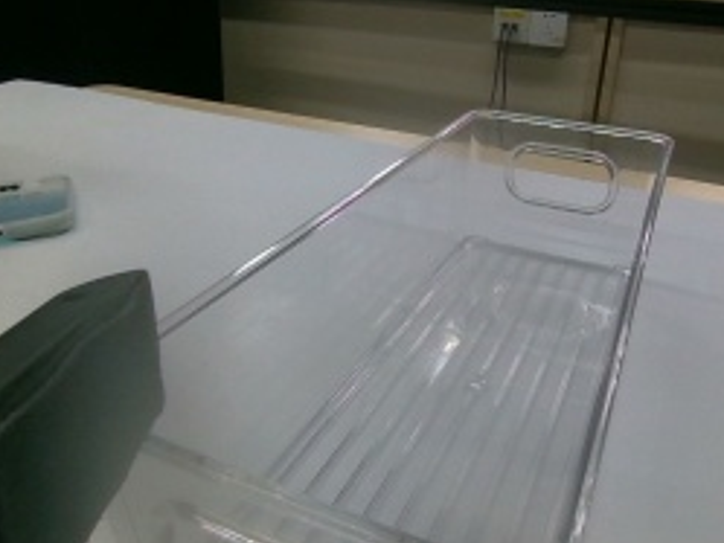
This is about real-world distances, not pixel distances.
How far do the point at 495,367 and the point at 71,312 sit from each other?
0.20m

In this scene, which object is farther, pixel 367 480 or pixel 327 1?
pixel 327 1

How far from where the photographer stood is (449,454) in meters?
0.21

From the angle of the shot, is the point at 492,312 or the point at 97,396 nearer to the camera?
the point at 97,396

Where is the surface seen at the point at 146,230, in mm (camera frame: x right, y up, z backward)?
(-120, 23, -365)

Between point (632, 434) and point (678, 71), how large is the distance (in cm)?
137.5

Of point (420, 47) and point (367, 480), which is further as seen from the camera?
point (420, 47)

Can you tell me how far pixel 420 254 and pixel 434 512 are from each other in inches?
5.09

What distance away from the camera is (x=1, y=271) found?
323 millimetres

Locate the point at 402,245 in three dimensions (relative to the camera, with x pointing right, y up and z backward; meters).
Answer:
(0.018, 0.011, -0.270)

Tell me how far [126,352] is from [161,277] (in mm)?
246

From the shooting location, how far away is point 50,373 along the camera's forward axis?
0.216 ft

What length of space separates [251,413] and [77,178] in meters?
0.31

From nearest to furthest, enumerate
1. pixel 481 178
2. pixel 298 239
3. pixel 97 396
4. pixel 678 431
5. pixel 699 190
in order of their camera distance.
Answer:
pixel 97 396, pixel 298 239, pixel 678 431, pixel 481 178, pixel 699 190

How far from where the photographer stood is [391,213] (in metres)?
0.25

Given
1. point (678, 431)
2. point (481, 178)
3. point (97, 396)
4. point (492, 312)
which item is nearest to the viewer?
point (97, 396)

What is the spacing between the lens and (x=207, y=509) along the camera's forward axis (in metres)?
0.12

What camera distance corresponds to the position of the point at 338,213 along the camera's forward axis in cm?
20.9

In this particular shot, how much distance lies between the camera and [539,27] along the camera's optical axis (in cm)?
139.6

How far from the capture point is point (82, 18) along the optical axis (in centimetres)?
113.5

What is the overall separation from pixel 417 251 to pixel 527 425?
9.7 centimetres

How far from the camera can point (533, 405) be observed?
0.761ft

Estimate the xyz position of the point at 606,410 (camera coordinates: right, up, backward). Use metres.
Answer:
(0.048, -0.027, -0.121)
